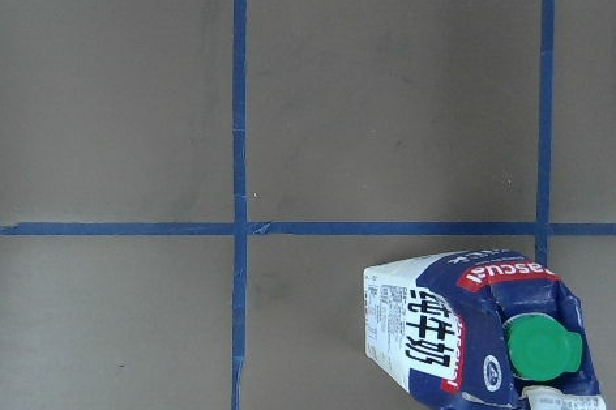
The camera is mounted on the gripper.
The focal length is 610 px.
From where the picture was taken, the green cap near x=547, y=351 is about 28.9 centimeters away.
Width-wise, the green cap near x=547, y=351 comes in at 3.5 centimeters.
